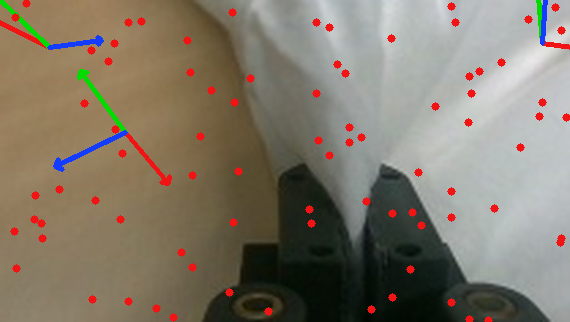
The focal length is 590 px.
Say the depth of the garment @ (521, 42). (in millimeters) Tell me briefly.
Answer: 142 mm, roughly.
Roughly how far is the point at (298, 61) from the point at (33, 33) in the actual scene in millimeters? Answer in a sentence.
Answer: It's about 69 mm.
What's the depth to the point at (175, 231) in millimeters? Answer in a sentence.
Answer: That's 116 mm.
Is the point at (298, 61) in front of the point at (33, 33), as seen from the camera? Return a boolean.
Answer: True
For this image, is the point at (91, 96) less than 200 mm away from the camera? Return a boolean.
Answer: True
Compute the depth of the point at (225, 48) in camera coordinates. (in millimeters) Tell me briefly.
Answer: Looks like 129 mm.
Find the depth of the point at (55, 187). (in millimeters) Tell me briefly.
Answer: Looks like 121 mm.
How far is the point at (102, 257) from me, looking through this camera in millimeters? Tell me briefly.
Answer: Estimated at 113 mm.
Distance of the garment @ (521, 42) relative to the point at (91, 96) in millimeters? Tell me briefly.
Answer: approx 101 mm
